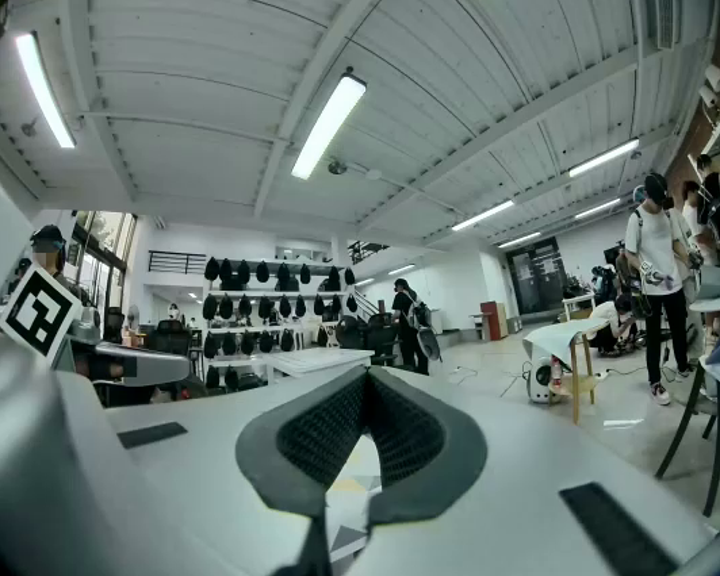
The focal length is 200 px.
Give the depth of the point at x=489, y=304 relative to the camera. The depth is 4.5 m.
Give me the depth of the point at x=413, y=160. Roughly 2.3 m from the viewpoint.
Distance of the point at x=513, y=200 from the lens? Approximately 2.7 m.
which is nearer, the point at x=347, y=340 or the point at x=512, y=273 The point at x=347, y=340 is closest.
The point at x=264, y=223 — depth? It's about 3.1 m away.
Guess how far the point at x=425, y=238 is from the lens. Estimated at 5.0 m.
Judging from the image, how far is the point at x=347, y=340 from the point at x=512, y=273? ~5.7 m
